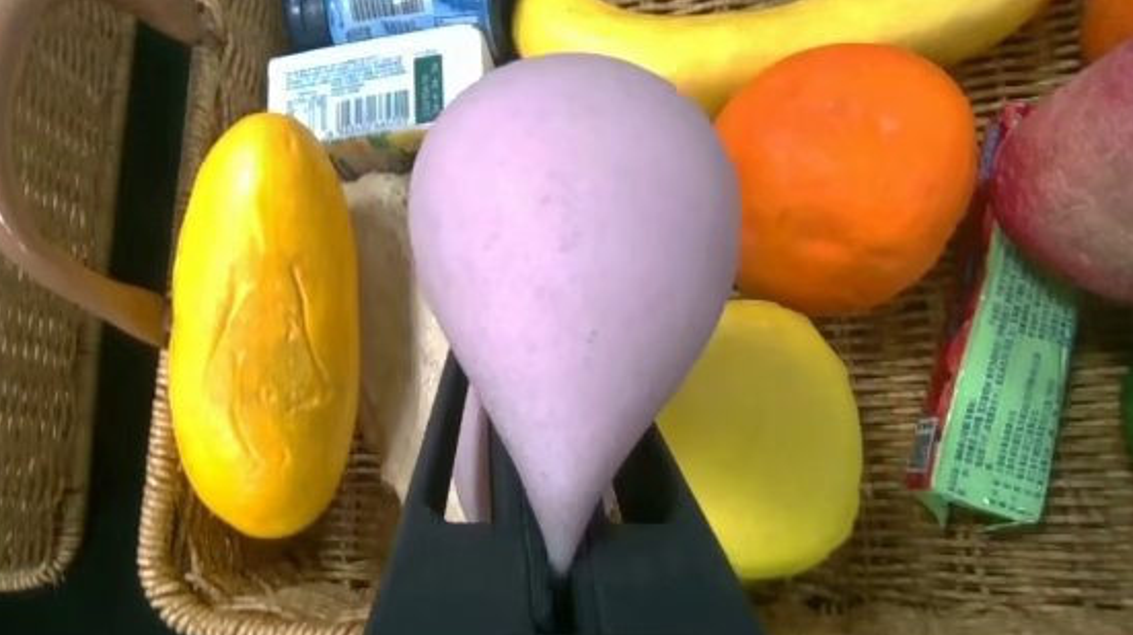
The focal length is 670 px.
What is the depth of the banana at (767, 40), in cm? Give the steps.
True size ≈ 15.2 cm
Edge pixels: (517, 40), (1000, 40)
Size in pixels = 1000 - 517 = 483 px
Distance from the camera = focal length * true size / size in pixels = 670 * 15.2 / 483 = 21.1 cm
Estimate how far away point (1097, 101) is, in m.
0.16
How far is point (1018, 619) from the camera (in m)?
0.19
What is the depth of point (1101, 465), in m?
0.20
